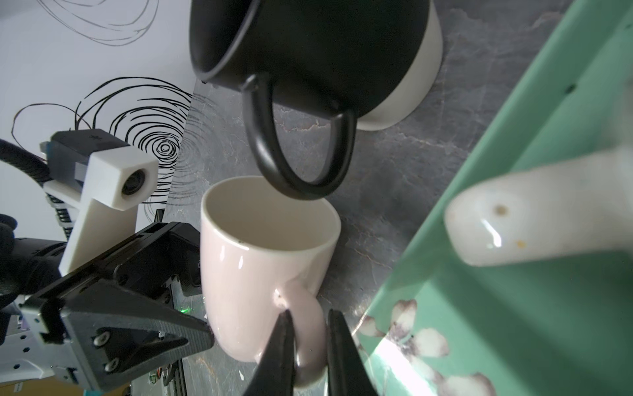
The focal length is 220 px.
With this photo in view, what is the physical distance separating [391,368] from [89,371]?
17.8 cm

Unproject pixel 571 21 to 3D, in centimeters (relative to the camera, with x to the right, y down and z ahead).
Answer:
(8.5, -5.3, 7.2)

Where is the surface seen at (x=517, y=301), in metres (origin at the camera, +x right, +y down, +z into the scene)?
(0.080, 0.038, 0.085)

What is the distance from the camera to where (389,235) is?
0.427ft

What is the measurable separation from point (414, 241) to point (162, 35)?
0.604 metres

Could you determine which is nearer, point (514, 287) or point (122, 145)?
point (514, 287)

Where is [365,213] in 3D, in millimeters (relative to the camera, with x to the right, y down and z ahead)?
(36, 10, 143)

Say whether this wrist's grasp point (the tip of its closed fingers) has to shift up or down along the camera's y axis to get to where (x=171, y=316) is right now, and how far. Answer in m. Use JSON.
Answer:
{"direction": "down", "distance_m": 0.019}

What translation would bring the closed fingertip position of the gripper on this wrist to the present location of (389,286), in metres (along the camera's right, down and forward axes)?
(0.040, -0.010, 0.013)

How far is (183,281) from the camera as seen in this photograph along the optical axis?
0.207 m

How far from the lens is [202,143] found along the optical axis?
1.316 ft

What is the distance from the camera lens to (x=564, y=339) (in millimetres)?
76

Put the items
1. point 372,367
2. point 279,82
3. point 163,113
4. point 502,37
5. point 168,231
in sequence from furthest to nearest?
point 163,113, point 168,231, point 372,367, point 502,37, point 279,82

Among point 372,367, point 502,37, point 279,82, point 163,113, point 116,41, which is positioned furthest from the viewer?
point 163,113

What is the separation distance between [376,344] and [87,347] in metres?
0.168

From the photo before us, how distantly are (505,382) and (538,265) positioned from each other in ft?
0.147

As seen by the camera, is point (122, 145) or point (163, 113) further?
point (163, 113)

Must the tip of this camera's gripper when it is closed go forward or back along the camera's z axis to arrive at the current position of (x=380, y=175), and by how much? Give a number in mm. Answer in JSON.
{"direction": "forward", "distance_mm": 43}

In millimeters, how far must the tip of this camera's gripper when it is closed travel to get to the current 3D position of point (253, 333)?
32

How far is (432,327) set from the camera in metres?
0.106

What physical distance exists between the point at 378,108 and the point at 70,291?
0.675ft

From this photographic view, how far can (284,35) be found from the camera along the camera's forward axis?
6.2 centimetres

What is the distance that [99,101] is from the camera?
1.523 ft

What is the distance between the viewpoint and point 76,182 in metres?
0.130

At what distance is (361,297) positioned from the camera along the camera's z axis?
140mm

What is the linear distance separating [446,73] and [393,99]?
0.034 metres

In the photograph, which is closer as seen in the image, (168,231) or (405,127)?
(405,127)
